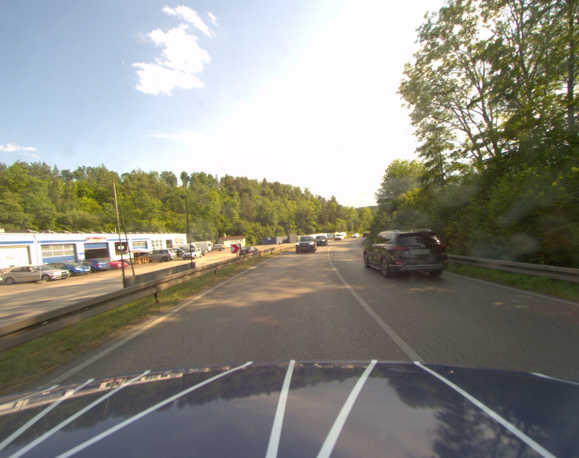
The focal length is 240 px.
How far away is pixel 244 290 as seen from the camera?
25.5ft

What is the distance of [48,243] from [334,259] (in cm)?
2864

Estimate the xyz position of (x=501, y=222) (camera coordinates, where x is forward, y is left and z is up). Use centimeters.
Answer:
(803, -714, 19)

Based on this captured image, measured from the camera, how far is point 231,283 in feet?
29.6

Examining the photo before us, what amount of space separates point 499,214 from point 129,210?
279ft

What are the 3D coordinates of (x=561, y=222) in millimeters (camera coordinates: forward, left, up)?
(7511, -8614, 182)

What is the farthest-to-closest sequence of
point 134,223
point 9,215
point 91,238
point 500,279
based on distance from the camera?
1. point 134,223
2. point 9,215
3. point 91,238
4. point 500,279

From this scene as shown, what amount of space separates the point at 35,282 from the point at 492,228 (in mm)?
31627

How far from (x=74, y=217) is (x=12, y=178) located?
2036 centimetres

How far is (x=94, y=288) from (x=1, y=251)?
14.2 m

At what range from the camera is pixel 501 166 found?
43.1 ft

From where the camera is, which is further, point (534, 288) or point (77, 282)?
point (77, 282)

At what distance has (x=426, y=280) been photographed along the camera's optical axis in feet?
19.8

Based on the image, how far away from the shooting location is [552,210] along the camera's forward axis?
24.0ft

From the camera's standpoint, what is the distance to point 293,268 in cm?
1270

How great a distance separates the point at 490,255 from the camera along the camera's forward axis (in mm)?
9136

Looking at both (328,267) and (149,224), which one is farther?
(149,224)

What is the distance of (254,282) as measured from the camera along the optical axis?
359 inches

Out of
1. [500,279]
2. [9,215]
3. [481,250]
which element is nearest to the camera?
[500,279]

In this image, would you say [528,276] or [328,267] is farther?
[328,267]

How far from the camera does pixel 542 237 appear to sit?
25.4 ft

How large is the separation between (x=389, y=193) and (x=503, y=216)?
1241 inches

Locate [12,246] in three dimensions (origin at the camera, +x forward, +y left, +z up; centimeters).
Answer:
(2168, 2448, -158)
